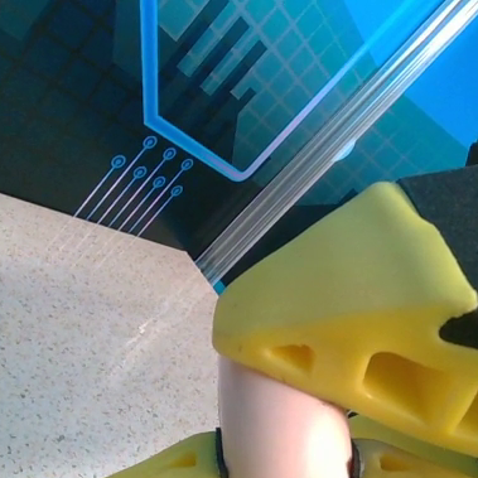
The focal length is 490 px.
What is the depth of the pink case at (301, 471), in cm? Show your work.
Physical size ~ 1.8 cm
Edge pixels: (228, 471), (348, 471)
Size in pixels = 348 - 228 = 120 px
Distance = focal length * physical size / size in pixels = 490 * 1.8 / 120 = 7.3 cm
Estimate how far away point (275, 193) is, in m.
0.784
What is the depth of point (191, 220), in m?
0.732
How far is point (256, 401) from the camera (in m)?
0.071
